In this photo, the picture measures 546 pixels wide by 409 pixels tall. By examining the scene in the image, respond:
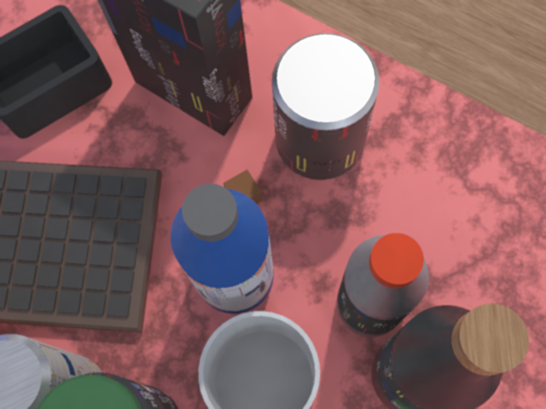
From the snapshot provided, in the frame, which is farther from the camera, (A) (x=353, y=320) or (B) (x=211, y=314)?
(B) (x=211, y=314)

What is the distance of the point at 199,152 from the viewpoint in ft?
1.939

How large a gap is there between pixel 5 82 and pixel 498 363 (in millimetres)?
480

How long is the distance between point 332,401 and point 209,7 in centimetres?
29.5

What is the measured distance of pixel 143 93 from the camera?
0.609m

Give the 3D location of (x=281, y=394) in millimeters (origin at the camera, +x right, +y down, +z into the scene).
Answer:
(6, 140, 527)

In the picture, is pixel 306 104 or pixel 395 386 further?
pixel 306 104

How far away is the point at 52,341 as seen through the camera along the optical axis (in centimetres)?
54.7

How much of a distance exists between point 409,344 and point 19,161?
1.173 feet

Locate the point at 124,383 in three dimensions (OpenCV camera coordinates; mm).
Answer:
(-86, 104, 412)

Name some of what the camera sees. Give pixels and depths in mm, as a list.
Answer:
- tray (43, 62): 617 mm
- can (323, 104): 481 mm

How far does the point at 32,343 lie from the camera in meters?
0.416

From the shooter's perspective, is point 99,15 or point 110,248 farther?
point 99,15

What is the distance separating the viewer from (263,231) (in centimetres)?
43.6

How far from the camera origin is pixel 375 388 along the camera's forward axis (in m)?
0.519

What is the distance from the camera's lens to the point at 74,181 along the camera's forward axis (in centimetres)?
56.9

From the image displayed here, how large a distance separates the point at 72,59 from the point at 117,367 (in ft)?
0.878

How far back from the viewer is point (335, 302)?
1.806 ft
